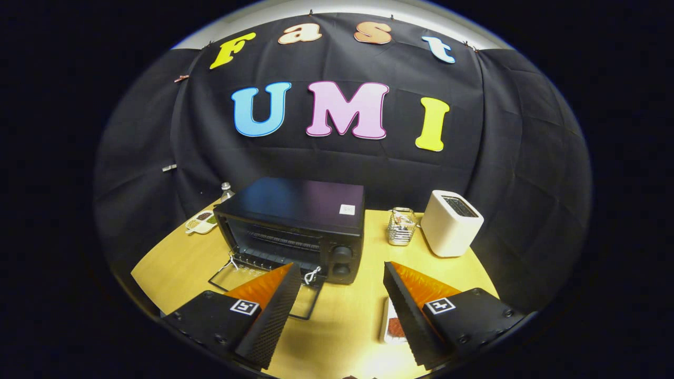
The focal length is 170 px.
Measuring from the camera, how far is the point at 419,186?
0.820 metres

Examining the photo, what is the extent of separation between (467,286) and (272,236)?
0.554 meters

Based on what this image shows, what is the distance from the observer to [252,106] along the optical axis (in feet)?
2.106

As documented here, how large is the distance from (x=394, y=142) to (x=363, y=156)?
0.535 feet

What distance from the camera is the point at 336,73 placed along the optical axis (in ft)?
1.928

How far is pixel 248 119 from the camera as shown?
26.44 inches

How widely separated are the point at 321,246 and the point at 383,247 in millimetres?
262

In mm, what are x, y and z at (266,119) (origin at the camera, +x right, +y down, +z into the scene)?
(-356, -414, 680)

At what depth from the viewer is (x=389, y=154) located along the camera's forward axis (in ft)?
2.472

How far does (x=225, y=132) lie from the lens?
681 millimetres

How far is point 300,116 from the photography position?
68.3cm

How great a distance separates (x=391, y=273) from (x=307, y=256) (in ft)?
1.066

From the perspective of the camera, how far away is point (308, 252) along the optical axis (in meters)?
0.415

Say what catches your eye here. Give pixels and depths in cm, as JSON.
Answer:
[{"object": "black toaster oven", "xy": [294, 226], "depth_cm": 28.0}, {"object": "white slot toaster", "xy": [452, 223], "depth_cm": 38.3}, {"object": "small bottle", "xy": [226, 190], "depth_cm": 45.3}, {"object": "wooden table", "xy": [348, 315], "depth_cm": 26.7}, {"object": "divided white dish", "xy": [201, 221], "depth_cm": 50.2}]

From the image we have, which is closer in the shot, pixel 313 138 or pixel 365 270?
pixel 365 270

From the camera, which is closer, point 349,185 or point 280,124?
point 349,185

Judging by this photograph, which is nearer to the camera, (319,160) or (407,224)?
(407,224)

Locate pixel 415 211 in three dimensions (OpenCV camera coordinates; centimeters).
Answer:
(40.0, 9.6, 88.3)
